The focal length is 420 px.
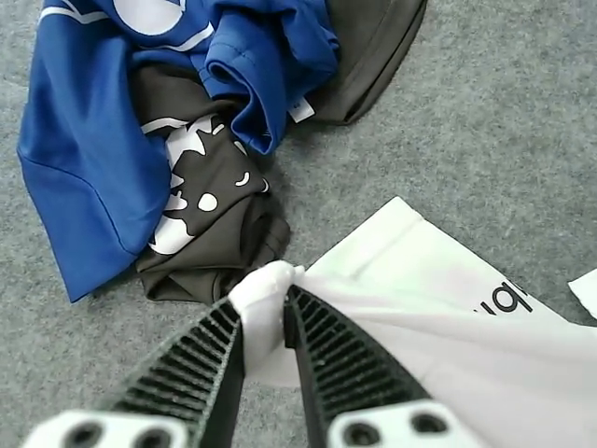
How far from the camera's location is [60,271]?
10.14 inches

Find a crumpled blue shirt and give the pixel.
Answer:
[85, 140]

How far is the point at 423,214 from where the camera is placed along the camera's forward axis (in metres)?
0.244

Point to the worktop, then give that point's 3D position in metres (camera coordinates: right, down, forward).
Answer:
[485,140], at (0.115, -0.046, 0.248)

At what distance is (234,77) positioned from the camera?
205 millimetres

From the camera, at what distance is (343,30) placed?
0.909ft

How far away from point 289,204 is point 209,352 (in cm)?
16.9

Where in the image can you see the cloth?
(448, 327)

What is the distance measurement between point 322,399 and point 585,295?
19.8cm

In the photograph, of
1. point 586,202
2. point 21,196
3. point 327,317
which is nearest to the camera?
point 327,317

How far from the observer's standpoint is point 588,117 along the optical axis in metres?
0.241

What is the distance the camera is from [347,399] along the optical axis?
0.276 feet

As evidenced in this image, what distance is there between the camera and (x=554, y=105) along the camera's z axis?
245 mm

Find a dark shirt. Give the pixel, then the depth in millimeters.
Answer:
(210, 200), 235 millimeters

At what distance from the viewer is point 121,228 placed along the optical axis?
0.238 metres

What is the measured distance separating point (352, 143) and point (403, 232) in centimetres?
6.8

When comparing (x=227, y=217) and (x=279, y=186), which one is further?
(x=279, y=186)

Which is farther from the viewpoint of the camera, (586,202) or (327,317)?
(586,202)

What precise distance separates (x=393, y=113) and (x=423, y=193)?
0.179ft

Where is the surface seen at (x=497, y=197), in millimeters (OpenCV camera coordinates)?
(117, -13, 239)

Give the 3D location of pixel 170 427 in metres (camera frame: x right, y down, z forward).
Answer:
(-0.020, 0.036, 0.074)
